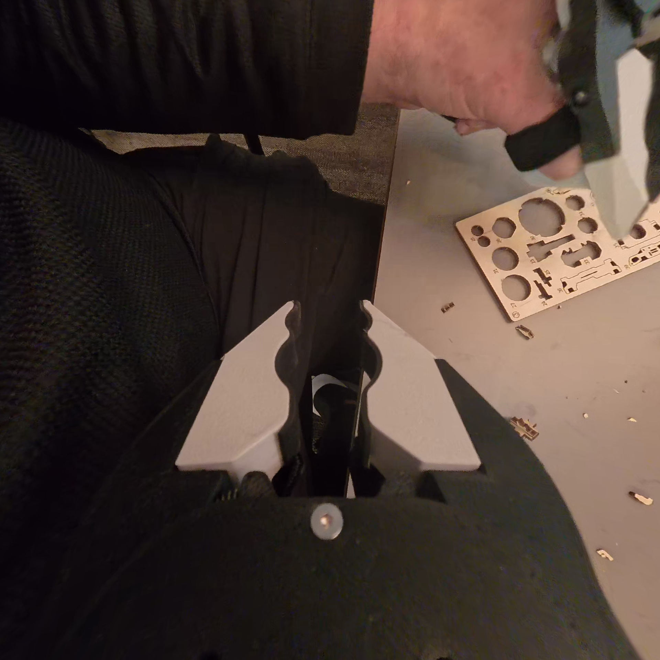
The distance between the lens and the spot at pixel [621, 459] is 7.2 inches.
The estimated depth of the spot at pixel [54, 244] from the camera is 5.5 inches.
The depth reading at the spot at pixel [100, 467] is 5.1 inches.
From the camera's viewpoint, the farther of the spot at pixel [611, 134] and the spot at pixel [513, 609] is the spot at pixel [611, 134].
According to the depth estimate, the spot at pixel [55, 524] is 4.5 inches from the camera.
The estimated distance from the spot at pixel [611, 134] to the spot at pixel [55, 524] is 12.0 inches.
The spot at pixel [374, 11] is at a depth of 6.1 inches.
